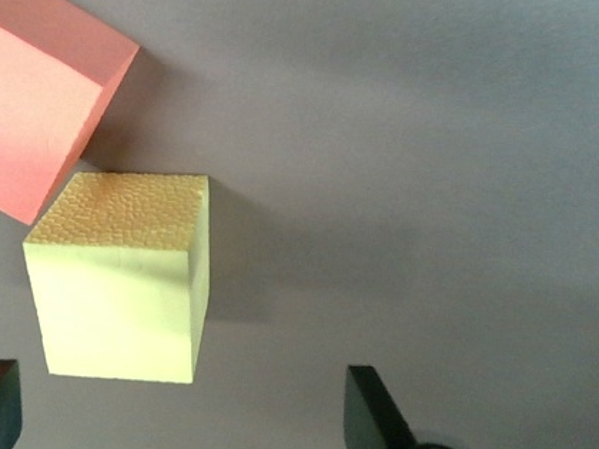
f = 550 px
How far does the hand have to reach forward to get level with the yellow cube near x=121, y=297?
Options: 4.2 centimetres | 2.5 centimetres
4.2 centimetres
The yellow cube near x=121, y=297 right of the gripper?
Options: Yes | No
No
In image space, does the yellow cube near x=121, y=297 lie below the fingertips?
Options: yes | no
no
